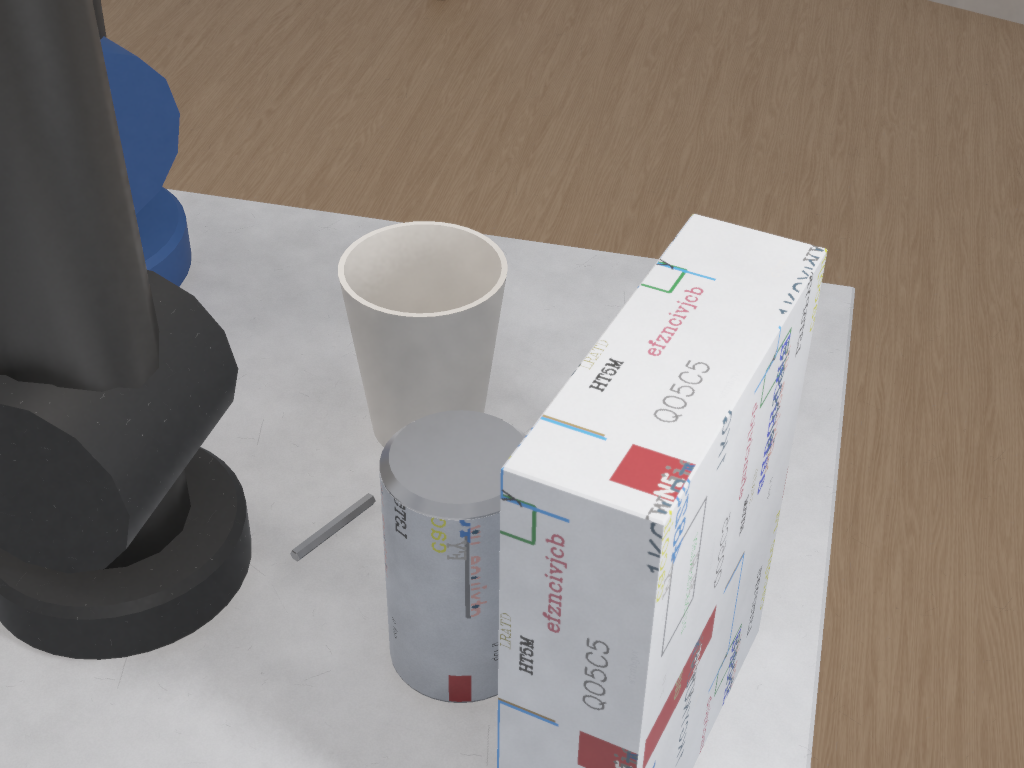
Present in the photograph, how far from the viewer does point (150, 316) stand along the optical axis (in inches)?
24.27

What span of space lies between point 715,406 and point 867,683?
1205 millimetres

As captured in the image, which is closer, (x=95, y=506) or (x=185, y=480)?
(x=95, y=506)

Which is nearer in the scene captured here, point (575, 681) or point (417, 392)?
point (575, 681)

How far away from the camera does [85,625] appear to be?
0.645 meters

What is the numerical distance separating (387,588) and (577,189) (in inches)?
71.42

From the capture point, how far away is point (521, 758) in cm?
53.3

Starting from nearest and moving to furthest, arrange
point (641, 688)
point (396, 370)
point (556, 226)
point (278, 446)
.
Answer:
point (641, 688) → point (396, 370) → point (278, 446) → point (556, 226)

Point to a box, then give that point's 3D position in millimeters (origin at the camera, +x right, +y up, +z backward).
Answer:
[653, 508], at (43, -37, -435)

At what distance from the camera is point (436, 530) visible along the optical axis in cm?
57.7

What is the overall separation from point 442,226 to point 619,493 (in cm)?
35.0

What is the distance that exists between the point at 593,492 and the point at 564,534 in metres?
0.021

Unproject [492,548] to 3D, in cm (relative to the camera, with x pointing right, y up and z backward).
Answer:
(-0.8, -6.7, -58.7)

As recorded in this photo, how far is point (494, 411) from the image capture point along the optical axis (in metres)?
0.807

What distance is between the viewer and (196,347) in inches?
25.58

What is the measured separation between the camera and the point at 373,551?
2.366 ft

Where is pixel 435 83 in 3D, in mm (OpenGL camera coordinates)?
(-142, 556, -2677)

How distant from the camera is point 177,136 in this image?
840mm
